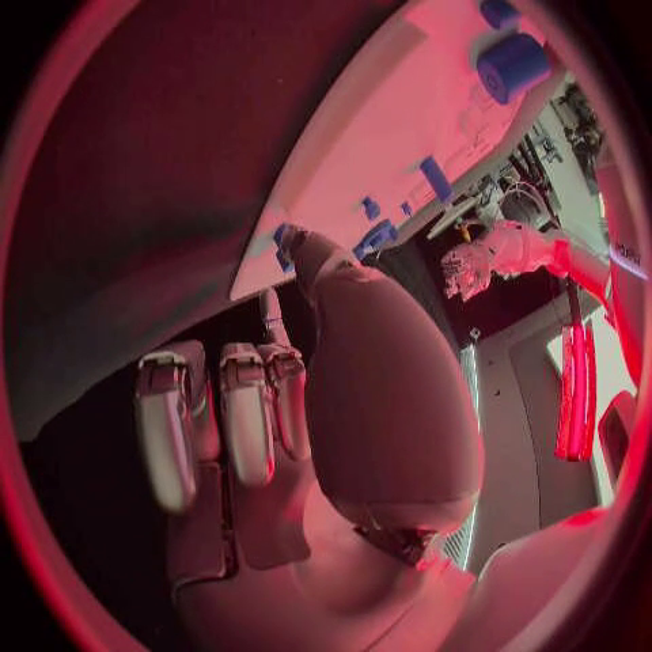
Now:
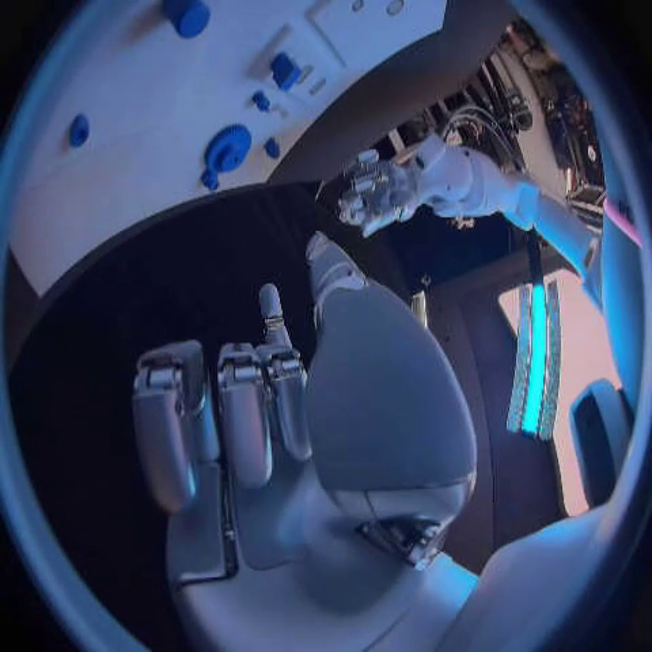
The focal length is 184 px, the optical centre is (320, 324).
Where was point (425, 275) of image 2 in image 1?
[474, 328]
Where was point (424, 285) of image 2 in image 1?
[473, 339]
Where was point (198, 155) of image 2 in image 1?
[361, 236]
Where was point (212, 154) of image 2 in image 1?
[371, 238]
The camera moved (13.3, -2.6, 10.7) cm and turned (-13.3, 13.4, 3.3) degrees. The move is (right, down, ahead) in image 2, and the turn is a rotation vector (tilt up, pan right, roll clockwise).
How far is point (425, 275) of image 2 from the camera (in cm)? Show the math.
Same point in image 1: (474, 328)
Lens distortion: too large to triangulate
Depth by eye ≈ 240.6 cm
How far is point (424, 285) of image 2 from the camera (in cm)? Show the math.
Same point in image 1: (473, 339)
Lens distortion: too large to triangulate
Depth by eye ≈ 248.0 cm
